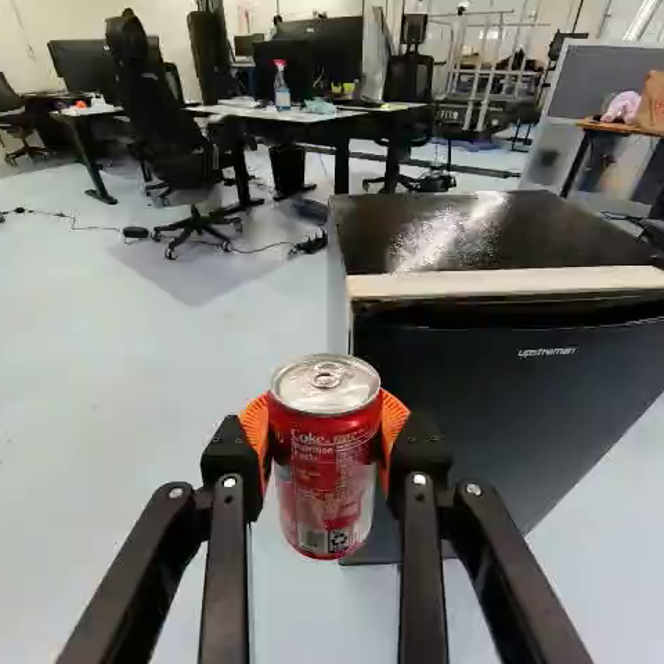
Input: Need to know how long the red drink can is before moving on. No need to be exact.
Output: 107 mm or so.
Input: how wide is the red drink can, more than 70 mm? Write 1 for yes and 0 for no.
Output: 0
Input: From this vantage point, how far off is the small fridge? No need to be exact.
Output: That's 382 mm.
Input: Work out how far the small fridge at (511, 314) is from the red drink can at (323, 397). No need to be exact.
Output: 326 mm or so.
